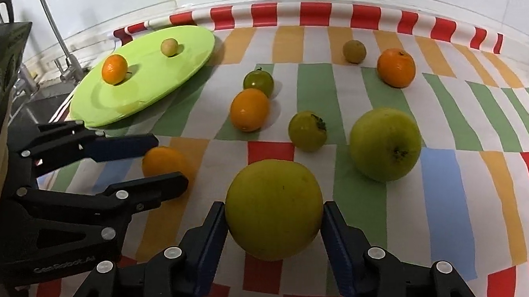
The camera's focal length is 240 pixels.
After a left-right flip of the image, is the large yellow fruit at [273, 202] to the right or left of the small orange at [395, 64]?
right

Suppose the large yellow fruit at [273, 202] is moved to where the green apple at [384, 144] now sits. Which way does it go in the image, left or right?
right

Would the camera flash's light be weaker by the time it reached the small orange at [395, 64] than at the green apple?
yes

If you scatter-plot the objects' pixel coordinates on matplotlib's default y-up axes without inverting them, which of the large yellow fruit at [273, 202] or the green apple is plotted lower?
the green apple

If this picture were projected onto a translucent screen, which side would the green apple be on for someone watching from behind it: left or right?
left

